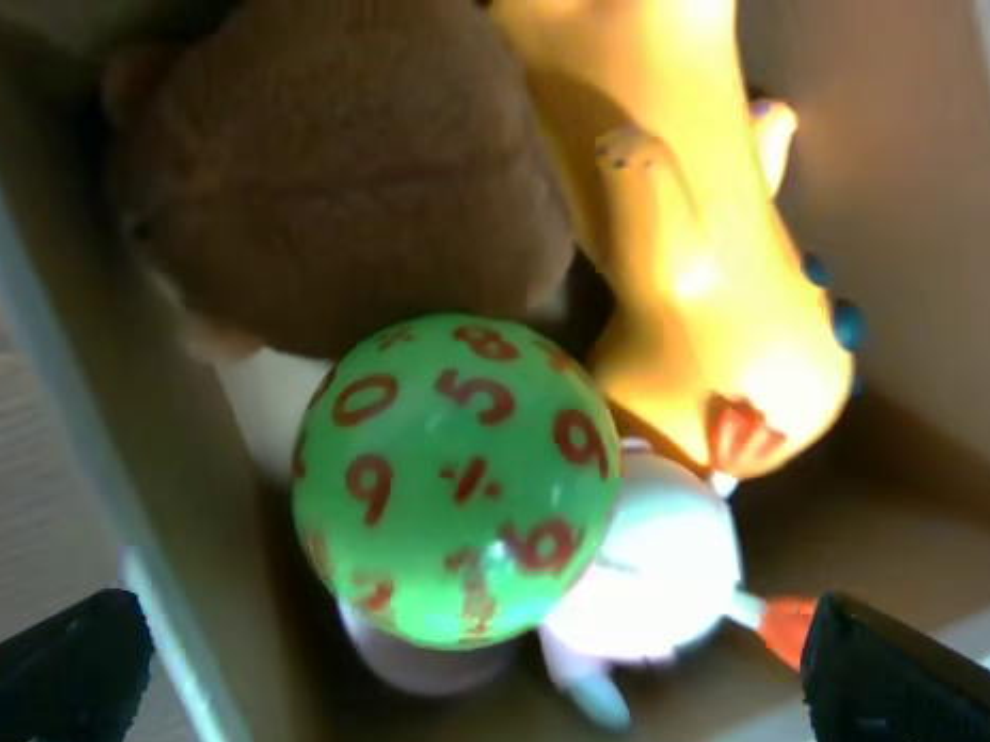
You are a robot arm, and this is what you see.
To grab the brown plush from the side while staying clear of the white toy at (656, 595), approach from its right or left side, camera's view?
Left.

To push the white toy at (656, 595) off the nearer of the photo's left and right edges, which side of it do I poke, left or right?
Left.

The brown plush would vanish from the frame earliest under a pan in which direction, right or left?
Right.

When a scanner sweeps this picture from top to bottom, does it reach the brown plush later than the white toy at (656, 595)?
No.

